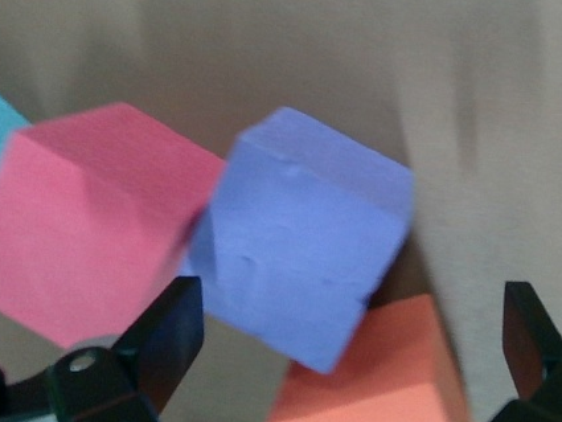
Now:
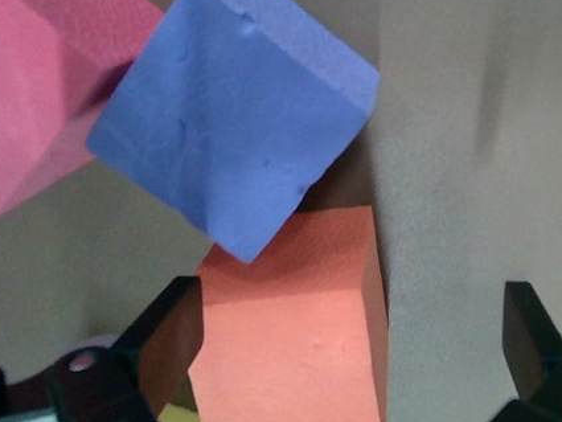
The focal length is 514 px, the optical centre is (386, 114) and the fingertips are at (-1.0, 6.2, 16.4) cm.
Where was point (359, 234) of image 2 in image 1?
[422, 325]
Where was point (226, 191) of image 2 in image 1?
[296, 312]
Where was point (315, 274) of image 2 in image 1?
[389, 372]
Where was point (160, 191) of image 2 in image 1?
[239, 321]
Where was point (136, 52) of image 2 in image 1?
[203, 202]
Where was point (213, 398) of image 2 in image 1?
out of view
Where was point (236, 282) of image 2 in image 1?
[319, 392]
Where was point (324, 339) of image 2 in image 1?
out of view
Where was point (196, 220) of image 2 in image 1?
[274, 342]
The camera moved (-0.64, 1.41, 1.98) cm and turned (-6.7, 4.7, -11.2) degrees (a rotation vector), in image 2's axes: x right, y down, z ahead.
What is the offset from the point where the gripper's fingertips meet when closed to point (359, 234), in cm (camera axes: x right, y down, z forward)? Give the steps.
Same point in image 1: (422, 325)
Lens distortion: small
Corrected for the turn = (422, 325) rotated by (6.7, -4.7, 11.2) degrees = (345, 257)
Disparity in y = 257 - 234 = 23 px
Pixels from centre = 257 - 114 = 143 px
Depth = (focal length * move down - pixels from centre * move ahead) / disparity = (514 * 1.41 - 143 * 1.98) / 23 = (724.74 - 283.14) / 23 = 441.6 / 23 = 19.2 cm
Right of the camera = (x - centre x) * depth / focal length = (359 - 386) * 19.2 / 514 = -1.0 cm
Down from the camera = (y - centre y) * depth / focal length = (234 - 114) * 19.2 / 514 = 4.5 cm
From the fingertips = (right, down, depth) - fingertips = (-1.0, 4.5, 19.2) - (-1.0, 6.2, 16.4) = (0.0, -1.7, 2.8) cm
If I closed now, would that point be between the fingertips? no
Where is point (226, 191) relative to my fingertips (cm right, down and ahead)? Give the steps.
Same point in image 1: (296, 312)
Lens distortion: small
Corrected for the turn = (296, 312) rotated by (6.7, -4.7, 11.2) degrees = (225, 225)
Disparity in y = 225 - 191 = 34 px
Pixels from centre = 225 - 114 = 111 px
Depth = (focal length * move down - pixels from centre * move ahead) / disparity = (514 * 1.41 - 111 * 1.98) / 34 = (724.74 - 219.78) / 34 = 504.96 / 34 = 14.9 cm
Right of the camera = (x - centre x) * depth / focal length = (226 - 386) * 14.9 / 514 = -4.6 cm
Down from the camera = (y - centre y) * depth / focal length = (191 - 114) * 14.9 / 514 = 2.2 cm
From the fingertips = (right, down, depth) - fingertips = (-4.6, 2.2, 14.9) - (-1.0, 6.2, 16.4) = (-3.6, -4.0, -1.5) cm
If I closed now, would that point be between the fingertips? no
